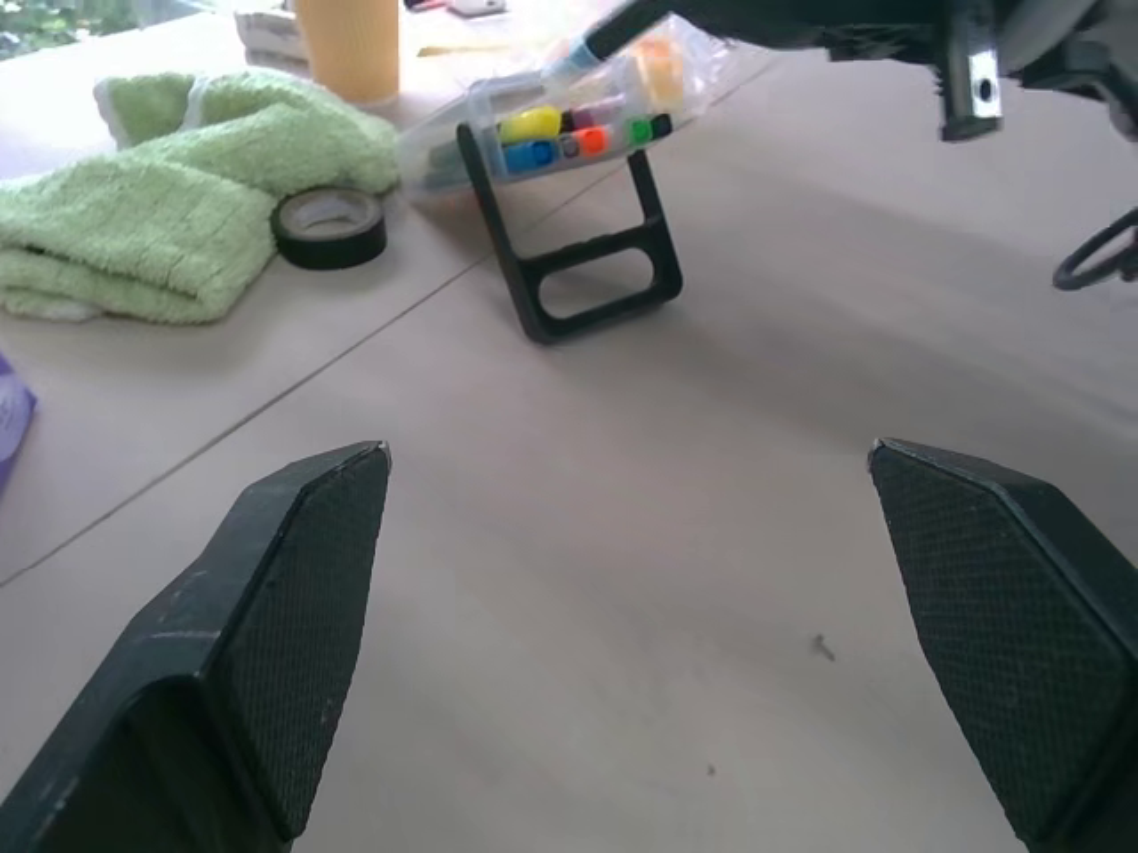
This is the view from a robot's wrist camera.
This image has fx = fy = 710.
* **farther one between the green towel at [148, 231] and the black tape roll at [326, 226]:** black tape roll
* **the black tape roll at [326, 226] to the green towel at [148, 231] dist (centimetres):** 7
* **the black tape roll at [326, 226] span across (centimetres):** 5
